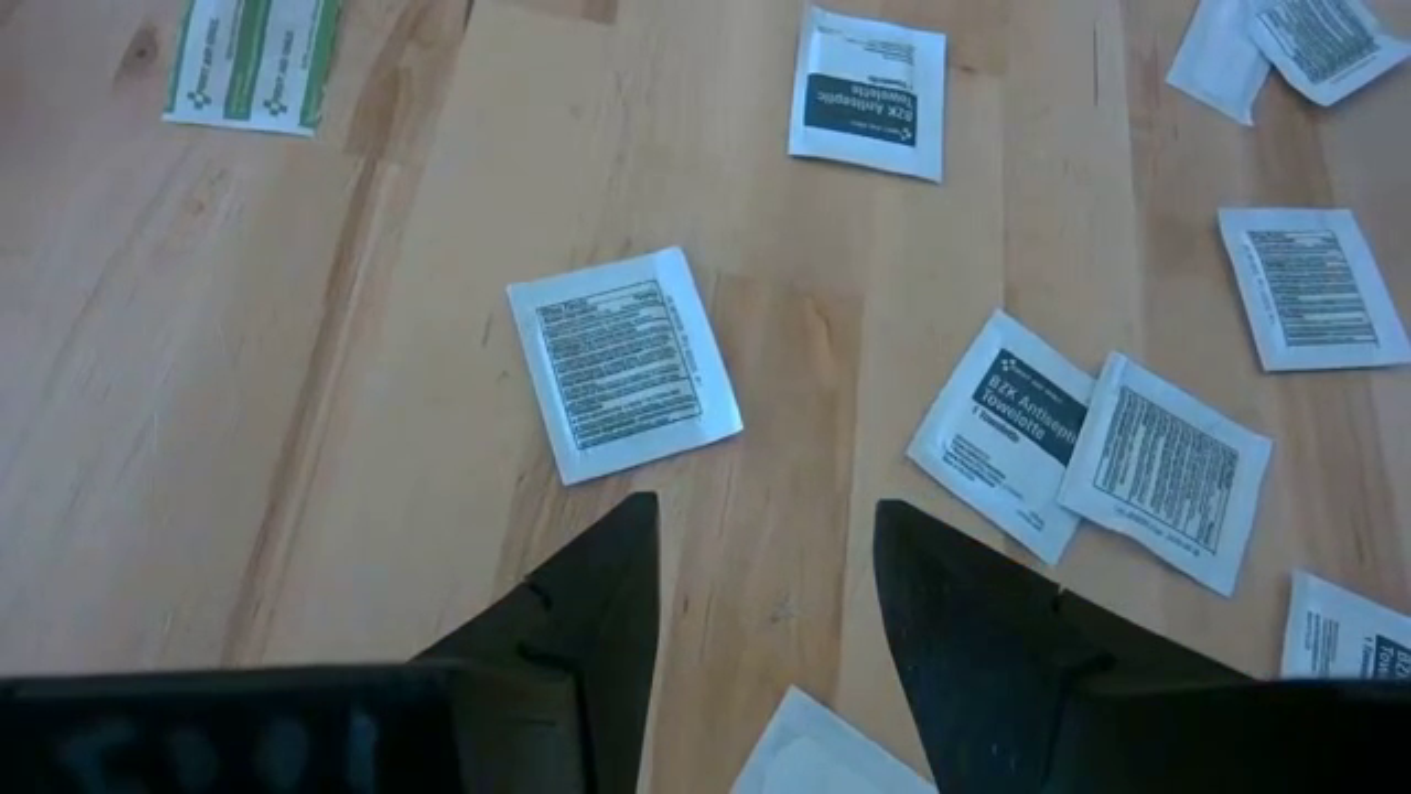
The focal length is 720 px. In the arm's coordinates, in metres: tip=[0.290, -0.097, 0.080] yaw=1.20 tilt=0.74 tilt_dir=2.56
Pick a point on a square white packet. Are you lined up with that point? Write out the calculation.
Square white packet: at (1162, 477)
Going straight down, the gripper lands at: (698, 585)
Gap right in the picture ~ 0.132 m
Gap up in the picture ~ 0.032 m
Picture right, in the arm's axes = (cos(yaw), sin(yaw)) = (cos(1.20), sin(1.20)) = (0.362, 0.932)
Picture up, in the arm's axes = (-sin(yaw), cos(yaw)) = (-0.932, 0.362)
Move = gap right * picture right + gap up * picture up = 0.132 * (0.362, 0.932) + 0.032 * (-0.932, 0.362) = (0.018, 0.135) m
Goal = tip + move = (0.290, -0.097) + (0.018, 0.135) = (0.308, 0.038) m
Length of the move = sqrt(0.018**2 + 0.135**2) = 0.136 m
Lined up (within 0.02 m)? 0.136 >= 0.02, so no
